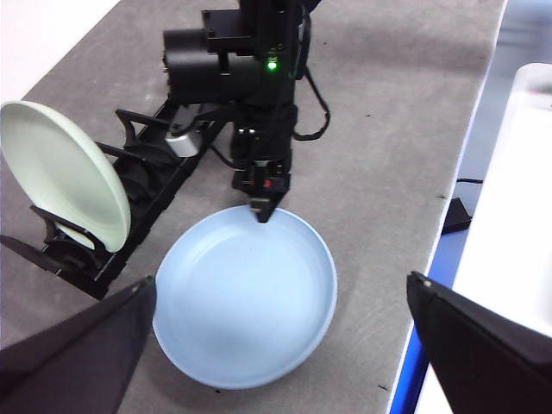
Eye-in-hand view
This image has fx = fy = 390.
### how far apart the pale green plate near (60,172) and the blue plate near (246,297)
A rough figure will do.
approx 270 mm

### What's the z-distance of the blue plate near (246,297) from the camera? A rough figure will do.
Looks like 434 mm.

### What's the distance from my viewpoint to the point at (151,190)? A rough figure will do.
The camera is 520 mm from the point at (151,190).

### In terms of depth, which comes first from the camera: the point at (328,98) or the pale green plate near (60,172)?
The pale green plate near (60,172) is the nearer one.

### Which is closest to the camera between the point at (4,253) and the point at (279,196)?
That's the point at (279,196).

